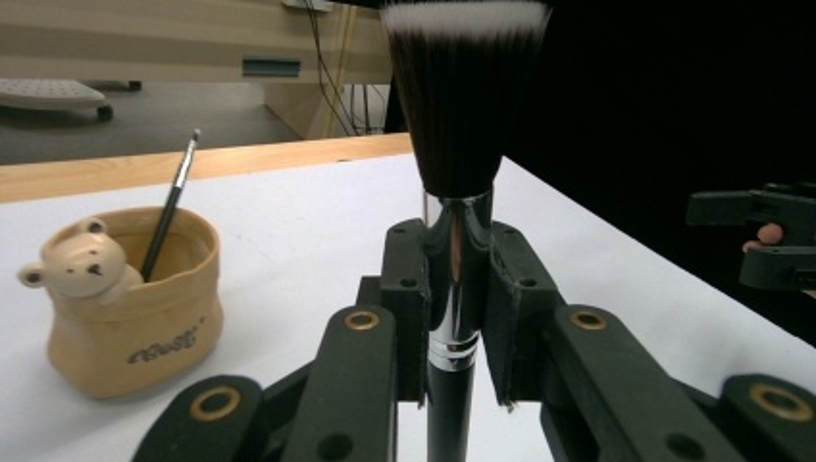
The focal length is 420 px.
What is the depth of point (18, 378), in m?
0.220
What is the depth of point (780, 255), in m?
0.226
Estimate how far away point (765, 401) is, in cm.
5.4
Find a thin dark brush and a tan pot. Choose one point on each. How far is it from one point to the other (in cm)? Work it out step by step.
Thin dark brush: at (172, 206), depth ≈ 24.0 cm
Tan pot: at (135, 308), depth ≈ 19.6 cm
Gap across the image ≈ 5.1 cm
Depth gap = 24.0 - 19.6 = 4.4 cm
Straight-line distance = √(gap across the image² + depth gap²) = √(5.1² + 4.4²) = 6.7 cm
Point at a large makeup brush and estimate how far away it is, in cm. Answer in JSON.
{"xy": [460, 116], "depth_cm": 6.8}
